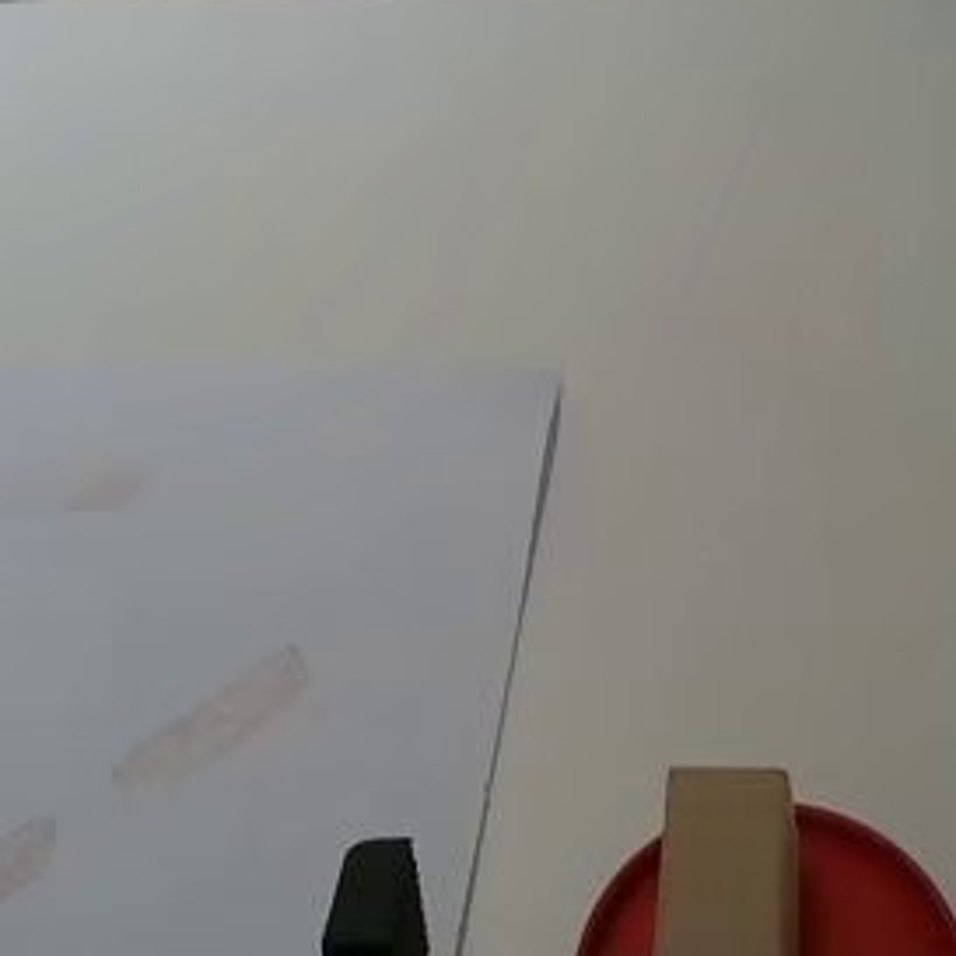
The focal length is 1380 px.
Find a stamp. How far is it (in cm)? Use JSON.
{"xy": [730, 947], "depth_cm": 19.4}
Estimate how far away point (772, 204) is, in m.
0.35
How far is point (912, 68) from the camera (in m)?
0.38
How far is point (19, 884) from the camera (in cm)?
25.7
